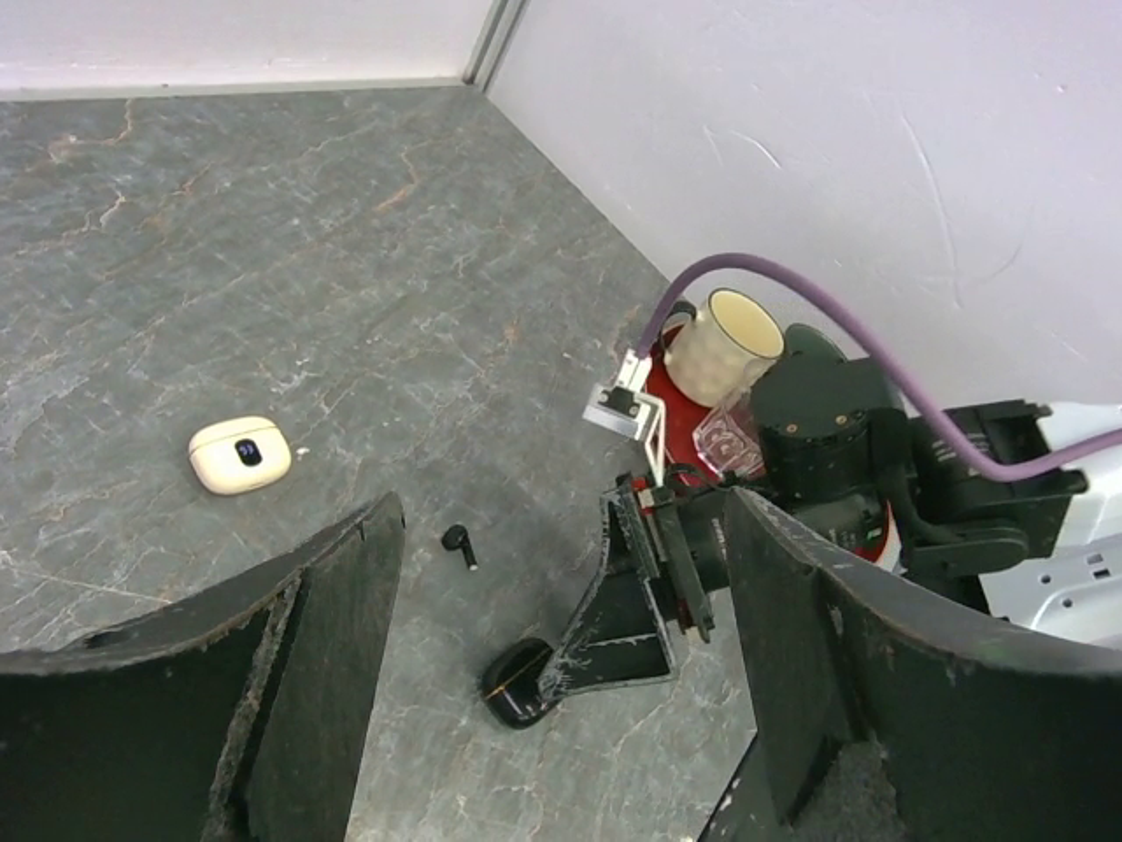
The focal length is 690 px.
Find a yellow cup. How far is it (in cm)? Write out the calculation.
Position in the image: (723, 351)
Endpoints: (683, 391), (761, 308)
Apparent span = sqrt((761 - 683)^2 + (391 - 308)^2) = 114 px
Physical span ≈ 11.3 cm
Depth = focal length * physical span / apparent span = 690 * 11.3 / 114 = 68.4 cm
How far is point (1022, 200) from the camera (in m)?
0.626
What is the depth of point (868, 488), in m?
0.329
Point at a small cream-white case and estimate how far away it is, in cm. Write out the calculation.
Position in the image: (239, 455)
Endpoints: (229, 420), (250, 490)
Apparent span = sqrt((250 - 229)^2 + (490 - 420)^2) = 73 px
Physical span ≈ 4.5 cm
Depth = focal length * physical span / apparent span = 690 * 4.5 / 73 = 42.5 cm
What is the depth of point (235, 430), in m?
0.408
